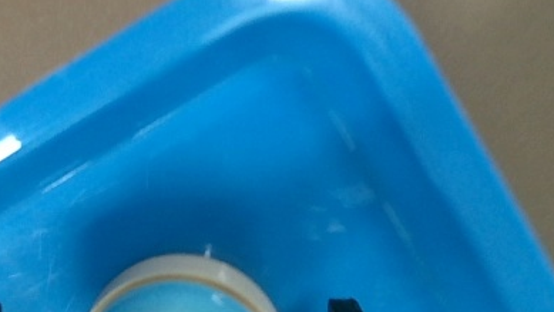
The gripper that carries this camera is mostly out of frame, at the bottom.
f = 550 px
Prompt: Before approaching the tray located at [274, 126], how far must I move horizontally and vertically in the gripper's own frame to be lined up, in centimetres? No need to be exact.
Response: Right by 3 centimetres; up by 5 centimetres

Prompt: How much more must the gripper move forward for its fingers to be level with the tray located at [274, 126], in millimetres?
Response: Around 8 millimetres

